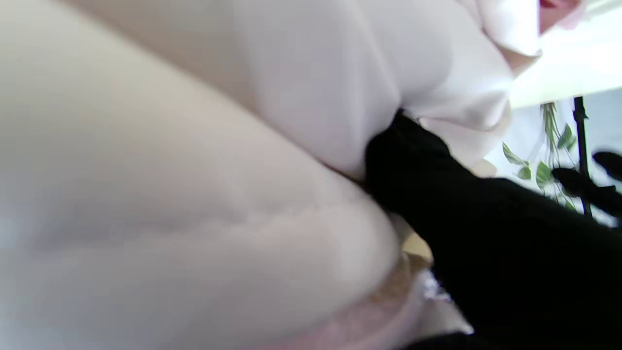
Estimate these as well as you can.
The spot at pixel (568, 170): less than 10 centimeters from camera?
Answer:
No
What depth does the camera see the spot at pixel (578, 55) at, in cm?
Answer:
29.6
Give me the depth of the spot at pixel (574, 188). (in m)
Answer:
0.224
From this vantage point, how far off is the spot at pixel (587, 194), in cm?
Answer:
21.9
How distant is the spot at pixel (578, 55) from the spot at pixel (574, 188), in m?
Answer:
0.183
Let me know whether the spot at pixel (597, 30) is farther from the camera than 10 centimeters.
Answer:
Yes
